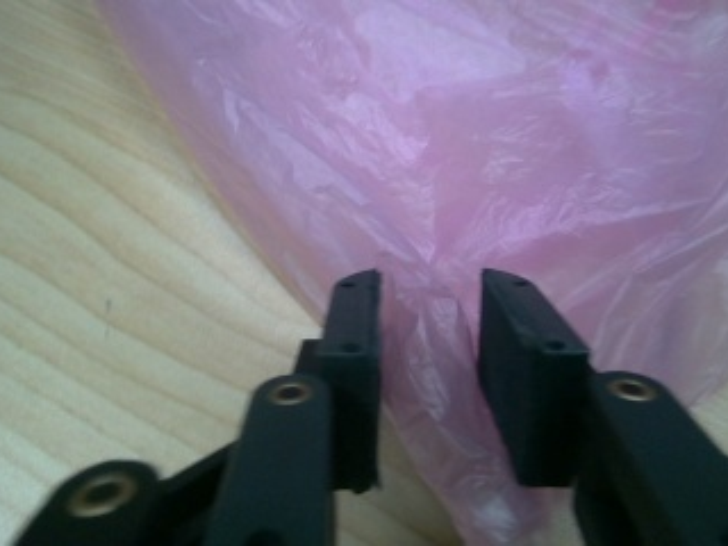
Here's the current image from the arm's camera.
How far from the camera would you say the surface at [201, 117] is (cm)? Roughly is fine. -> Around 14 cm.
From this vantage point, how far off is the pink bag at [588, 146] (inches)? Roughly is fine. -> Around 6 in.
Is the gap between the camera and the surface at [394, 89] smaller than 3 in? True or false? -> False.
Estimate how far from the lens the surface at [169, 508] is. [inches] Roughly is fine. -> Around 2 in.
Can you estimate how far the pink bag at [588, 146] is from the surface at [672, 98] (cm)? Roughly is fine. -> Around 5 cm.
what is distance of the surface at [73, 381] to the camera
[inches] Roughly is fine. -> Around 4 in.
